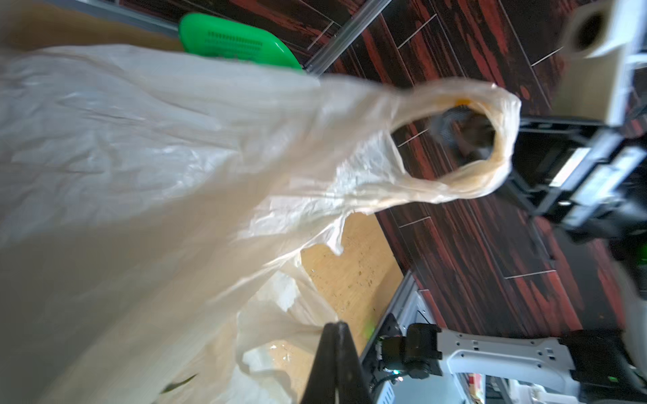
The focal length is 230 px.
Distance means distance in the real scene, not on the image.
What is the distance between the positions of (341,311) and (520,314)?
1.713 feet

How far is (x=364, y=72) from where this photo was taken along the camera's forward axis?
0.69 m

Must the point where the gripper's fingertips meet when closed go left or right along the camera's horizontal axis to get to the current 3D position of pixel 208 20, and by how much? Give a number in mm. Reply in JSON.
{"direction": "left", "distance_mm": 195}

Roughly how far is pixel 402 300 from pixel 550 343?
35.1 cm

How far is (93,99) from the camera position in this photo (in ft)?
0.47

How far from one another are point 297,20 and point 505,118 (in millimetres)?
602

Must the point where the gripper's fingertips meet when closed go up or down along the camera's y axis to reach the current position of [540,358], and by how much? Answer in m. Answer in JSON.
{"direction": "down", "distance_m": 0.183}

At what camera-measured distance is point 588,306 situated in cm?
54.8

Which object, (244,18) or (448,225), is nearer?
(244,18)

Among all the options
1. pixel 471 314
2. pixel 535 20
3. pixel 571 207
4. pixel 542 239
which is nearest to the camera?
pixel 571 207

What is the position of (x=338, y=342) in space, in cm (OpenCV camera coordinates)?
(0.2, 4.6, 8.0)

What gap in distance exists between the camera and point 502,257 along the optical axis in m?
0.62

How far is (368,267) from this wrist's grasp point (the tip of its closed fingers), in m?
0.56

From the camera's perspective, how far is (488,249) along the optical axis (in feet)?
2.07

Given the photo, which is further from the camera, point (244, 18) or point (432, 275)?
point (432, 275)

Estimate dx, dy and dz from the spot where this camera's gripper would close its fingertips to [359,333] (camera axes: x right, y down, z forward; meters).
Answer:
(0.063, 0.225, 0.425)

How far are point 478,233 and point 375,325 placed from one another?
37.1cm

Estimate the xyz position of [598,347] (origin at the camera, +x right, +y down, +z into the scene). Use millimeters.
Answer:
(414, 208, 350)

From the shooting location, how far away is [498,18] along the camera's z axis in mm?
508

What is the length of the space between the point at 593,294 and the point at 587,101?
0.63m

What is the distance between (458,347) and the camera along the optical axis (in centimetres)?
42.0

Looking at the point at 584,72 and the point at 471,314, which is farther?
the point at 471,314

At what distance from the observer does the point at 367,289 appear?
0.59 metres

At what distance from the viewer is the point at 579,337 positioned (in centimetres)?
37.1

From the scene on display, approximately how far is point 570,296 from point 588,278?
58 millimetres

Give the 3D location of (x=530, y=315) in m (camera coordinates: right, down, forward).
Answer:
(0.541, 0.282, 0.616)

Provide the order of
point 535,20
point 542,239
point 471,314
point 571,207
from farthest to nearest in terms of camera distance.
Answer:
point 471,314, point 542,239, point 535,20, point 571,207
